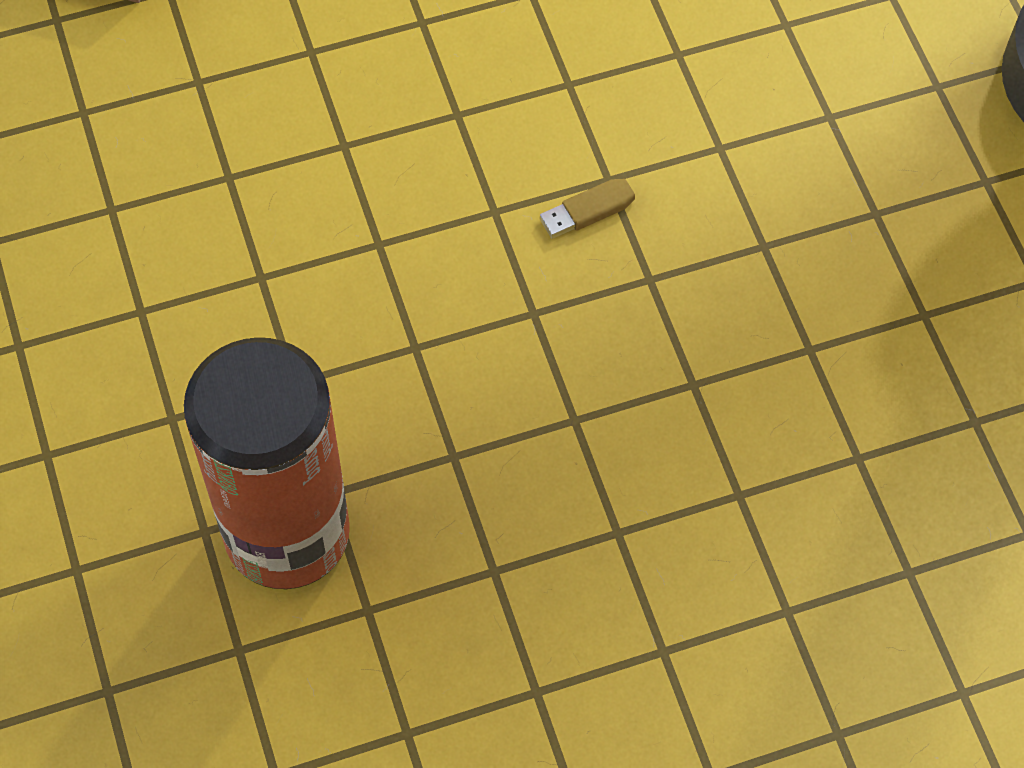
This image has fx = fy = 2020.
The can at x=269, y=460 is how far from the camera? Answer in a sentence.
In camera coordinates, the can at x=269, y=460 has a depth of 72.6 cm.

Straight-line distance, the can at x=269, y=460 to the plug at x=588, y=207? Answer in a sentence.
The can at x=269, y=460 and the plug at x=588, y=207 sit about 25.0 cm from each other.

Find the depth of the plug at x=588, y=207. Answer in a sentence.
The plug at x=588, y=207 is at a depth of 91.7 cm.

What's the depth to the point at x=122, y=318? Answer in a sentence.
The point at x=122, y=318 appears at a camera distance of 89.8 cm.

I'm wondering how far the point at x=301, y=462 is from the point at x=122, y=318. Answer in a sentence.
The actual distance between the point at x=122, y=318 and the point at x=301, y=462 is close to 19.7 cm.

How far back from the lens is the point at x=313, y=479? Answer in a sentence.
The depth at the point at x=313, y=479 is 75.6 cm.

